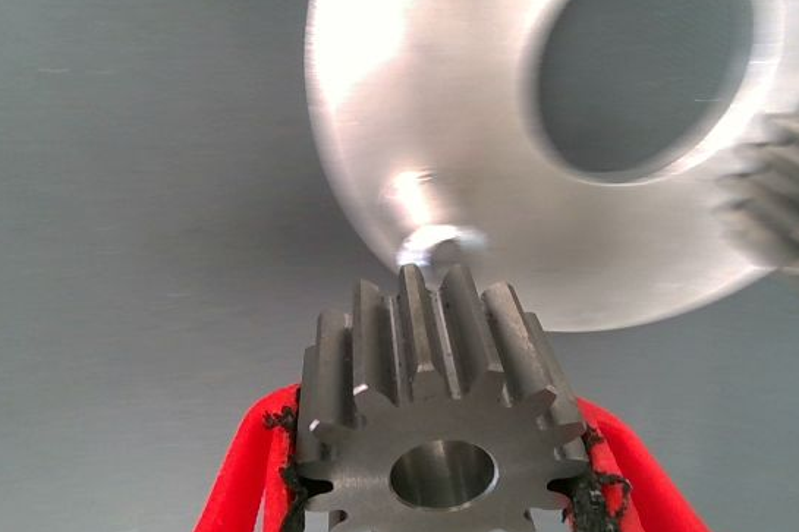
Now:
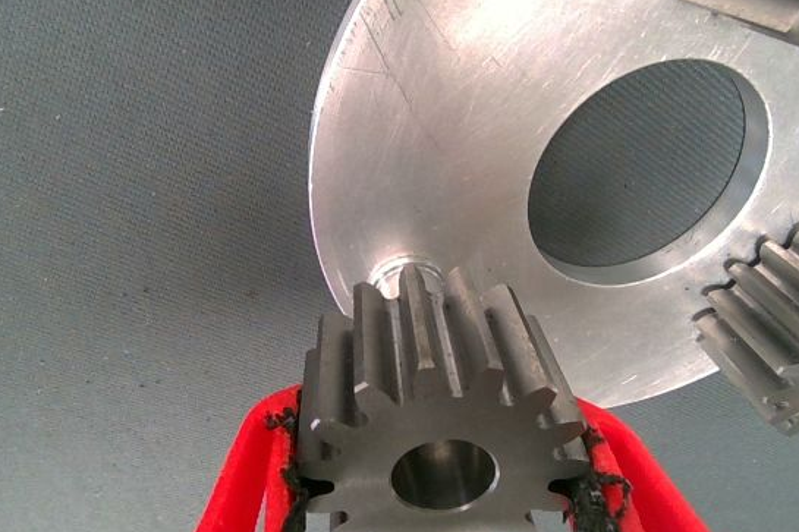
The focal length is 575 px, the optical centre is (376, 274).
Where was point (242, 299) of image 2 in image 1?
[272, 236]
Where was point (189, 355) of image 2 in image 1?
[232, 297]
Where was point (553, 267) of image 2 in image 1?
[559, 169]
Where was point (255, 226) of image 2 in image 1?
[275, 161]
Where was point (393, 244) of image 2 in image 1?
[400, 160]
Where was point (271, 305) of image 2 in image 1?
[300, 240]
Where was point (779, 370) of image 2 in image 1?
out of view
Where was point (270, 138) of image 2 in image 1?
[277, 74]
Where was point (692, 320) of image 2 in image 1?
[716, 214]
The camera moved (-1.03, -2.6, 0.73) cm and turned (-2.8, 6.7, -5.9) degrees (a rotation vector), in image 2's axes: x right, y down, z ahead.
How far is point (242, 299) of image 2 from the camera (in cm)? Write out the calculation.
In image 1: (272, 236)
Lens distortion: small
With the camera's turn undone = (272, 236) rotated by (2.8, -6.7, 5.9) degrees = (206, 192)
Shift in y = 192 - 299 = -107 px
Pixels from centre = 192 - 274 = -82 px
Depth = (focal length · move down - pixels from centre · move ahead) / shift = (575 · (-2.6) - (-82) · 0.73) / (-107) = (-1495 - (-59.86)) / (-107) = -1435.14 / (-107) = 13.4 cm
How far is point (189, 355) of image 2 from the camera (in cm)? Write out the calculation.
In image 1: (232, 297)
Lens distortion: small
With the camera's turn undone = (232, 297) rotated by (2.8, -6.7, 5.9) degrees = (158, 250)
Shift in y = 250 - 355 = -105 px
Pixels from centre = 250 - 274 = -24 px
Depth = (focal length · move down - pixels from centre · move ahead) / shift = (575 · (-2.6) - (-24) · 0.73) / (-105) = (-1495 - (-17.52)) / (-105) = -1477.48 / (-105) = 14.1 cm
